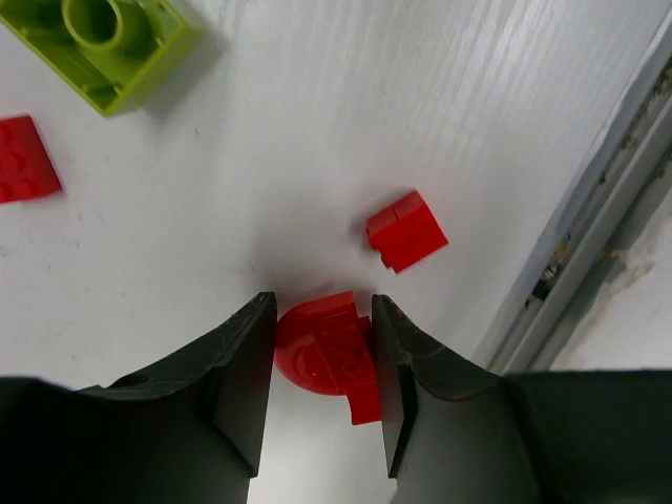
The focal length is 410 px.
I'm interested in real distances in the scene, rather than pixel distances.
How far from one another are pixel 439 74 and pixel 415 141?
0.020 meters

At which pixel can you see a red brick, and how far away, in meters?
(334, 365), 0.138 meters

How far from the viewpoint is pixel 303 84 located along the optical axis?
4.77 inches

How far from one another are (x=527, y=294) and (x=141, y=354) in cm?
15.5

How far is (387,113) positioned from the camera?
4.95 inches

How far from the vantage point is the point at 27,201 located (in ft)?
0.438

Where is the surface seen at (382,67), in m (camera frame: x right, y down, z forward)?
(0.013, -0.056, 0.120)

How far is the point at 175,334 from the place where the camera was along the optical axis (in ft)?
0.517

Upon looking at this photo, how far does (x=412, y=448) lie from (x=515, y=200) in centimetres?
9.8

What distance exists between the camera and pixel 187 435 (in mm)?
63

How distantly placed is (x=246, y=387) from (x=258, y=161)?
0.228 feet

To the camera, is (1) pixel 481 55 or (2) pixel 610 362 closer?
(1) pixel 481 55

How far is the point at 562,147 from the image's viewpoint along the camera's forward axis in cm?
13.2

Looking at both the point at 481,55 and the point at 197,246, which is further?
the point at 197,246

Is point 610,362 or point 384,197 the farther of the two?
point 610,362

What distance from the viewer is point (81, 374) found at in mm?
165

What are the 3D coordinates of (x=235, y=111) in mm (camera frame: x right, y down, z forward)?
(-31, -44, 124)

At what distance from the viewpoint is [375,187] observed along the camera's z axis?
0.135m
